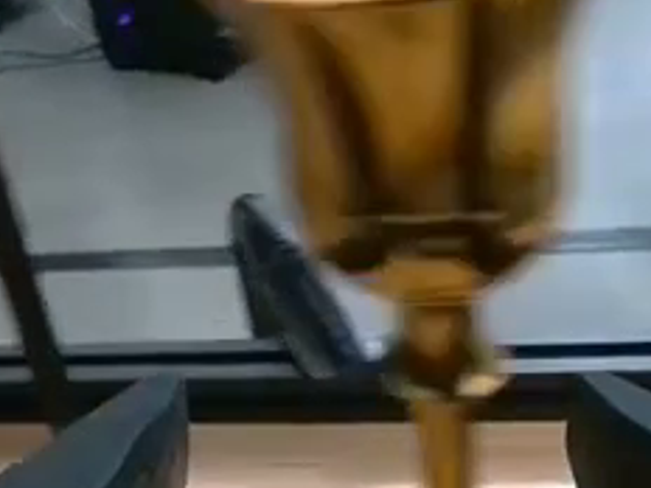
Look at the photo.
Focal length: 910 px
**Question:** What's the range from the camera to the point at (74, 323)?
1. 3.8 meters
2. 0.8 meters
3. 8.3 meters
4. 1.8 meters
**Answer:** 4

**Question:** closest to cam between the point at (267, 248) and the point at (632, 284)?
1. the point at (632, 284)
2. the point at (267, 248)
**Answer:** 2

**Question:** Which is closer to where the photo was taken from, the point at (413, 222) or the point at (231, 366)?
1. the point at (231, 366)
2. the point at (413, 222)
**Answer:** 2

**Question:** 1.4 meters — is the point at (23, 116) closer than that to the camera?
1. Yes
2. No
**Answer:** 2

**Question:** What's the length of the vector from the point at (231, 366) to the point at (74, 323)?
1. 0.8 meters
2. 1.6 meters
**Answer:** 2

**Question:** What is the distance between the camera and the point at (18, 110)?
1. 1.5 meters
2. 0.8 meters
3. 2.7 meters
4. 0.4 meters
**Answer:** 3

